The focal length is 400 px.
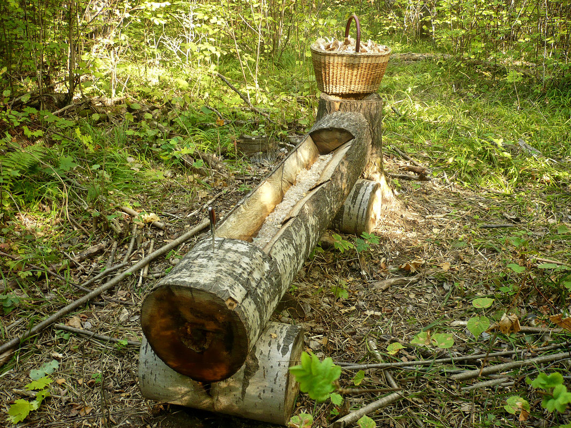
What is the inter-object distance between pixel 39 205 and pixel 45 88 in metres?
1.83

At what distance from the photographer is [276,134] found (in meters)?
4.54

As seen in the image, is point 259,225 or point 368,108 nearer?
point 259,225

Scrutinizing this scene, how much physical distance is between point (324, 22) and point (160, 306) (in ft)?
14.8

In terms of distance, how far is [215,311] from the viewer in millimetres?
1541

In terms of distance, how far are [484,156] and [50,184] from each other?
13.7ft

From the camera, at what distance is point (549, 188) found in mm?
3814

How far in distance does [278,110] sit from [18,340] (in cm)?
344

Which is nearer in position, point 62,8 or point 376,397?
point 376,397

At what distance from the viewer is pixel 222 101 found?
4.88 metres

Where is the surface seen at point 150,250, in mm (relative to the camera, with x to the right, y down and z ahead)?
(-1012, 273, 3014)

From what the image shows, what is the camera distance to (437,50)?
706 centimetres

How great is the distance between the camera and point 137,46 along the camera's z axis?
617 cm

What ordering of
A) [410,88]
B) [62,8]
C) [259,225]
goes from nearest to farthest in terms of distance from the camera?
1. [259,225]
2. [62,8]
3. [410,88]

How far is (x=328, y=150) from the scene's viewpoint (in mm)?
3326

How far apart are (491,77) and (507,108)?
3.31ft

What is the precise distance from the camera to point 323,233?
329 centimetres

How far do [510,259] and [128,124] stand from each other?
371 centimetres

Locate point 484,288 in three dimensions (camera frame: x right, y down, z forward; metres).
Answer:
(1.33, 0.50, 2.68)

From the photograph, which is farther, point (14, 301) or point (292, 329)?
point (14, 301)

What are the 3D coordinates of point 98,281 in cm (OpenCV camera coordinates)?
(-129, 46, 276)

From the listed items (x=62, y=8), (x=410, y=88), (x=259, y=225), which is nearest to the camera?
(x=259, y=225)

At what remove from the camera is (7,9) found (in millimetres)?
3920
